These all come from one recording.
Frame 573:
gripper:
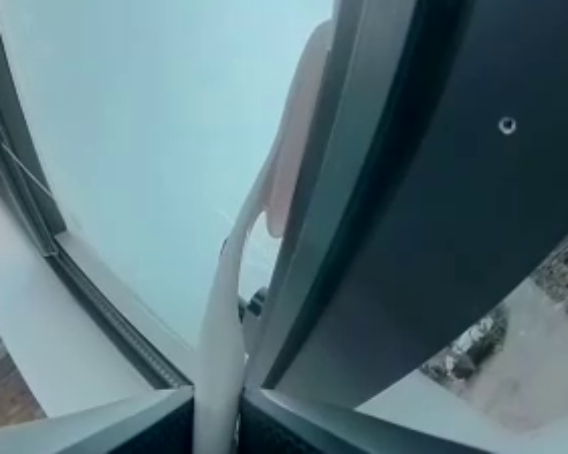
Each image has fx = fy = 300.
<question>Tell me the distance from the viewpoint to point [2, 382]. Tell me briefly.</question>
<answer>Its depth is about 49.1 inches.</answer>
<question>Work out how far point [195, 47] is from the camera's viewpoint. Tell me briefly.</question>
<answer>About 8.6 inches from the camera.</answer>
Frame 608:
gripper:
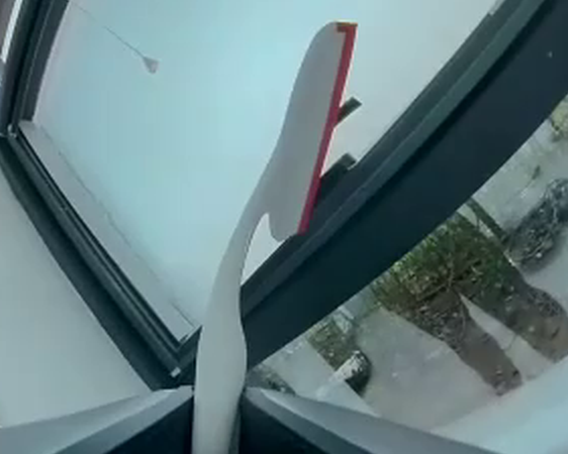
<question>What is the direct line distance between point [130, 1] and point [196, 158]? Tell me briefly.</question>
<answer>Estimated: 14.3 inches.</answer>
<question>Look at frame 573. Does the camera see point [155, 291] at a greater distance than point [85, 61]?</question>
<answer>Yes.</answer>
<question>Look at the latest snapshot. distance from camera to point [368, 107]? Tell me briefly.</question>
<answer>It's roughly 14.6 inches from the lens.</answer>
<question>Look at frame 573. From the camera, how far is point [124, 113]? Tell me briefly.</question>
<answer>Its depth is about 12.5 inches.</answer>
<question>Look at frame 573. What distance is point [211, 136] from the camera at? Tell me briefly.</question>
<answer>It's about 10.3 inches away.</answer>
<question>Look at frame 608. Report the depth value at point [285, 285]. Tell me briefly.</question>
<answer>Somewhere near 15.5 inches.</answer>
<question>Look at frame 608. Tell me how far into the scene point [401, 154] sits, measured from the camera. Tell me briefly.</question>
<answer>Close to 12.1 inches.</answer>
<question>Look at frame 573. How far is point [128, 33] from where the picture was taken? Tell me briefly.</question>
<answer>It's 9.6 inches away.</answer>
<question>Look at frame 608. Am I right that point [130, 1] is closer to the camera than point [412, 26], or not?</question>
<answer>No.</answer>
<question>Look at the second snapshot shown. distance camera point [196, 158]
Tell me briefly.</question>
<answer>Roughly 19.4 inches from the viewpoint.</answer>
